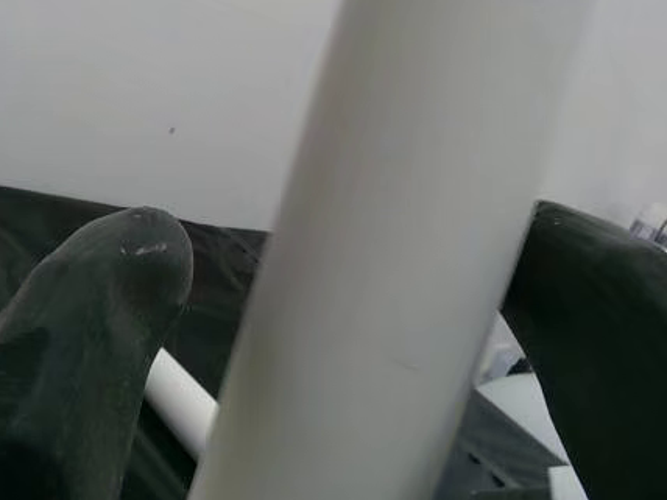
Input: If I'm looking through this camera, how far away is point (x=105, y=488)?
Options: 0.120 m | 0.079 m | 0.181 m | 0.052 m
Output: 0.079 m
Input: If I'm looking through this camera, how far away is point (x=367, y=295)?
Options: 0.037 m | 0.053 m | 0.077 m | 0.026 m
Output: 0.077 m
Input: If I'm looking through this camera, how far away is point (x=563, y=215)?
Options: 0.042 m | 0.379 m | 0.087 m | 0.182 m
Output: 0.087 m
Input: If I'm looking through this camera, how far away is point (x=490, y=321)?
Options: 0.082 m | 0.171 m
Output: 0.082 m
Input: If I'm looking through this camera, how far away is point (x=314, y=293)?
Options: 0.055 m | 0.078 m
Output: 0.078 m
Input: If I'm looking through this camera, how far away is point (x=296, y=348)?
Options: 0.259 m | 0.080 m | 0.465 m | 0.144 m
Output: 0.080 m
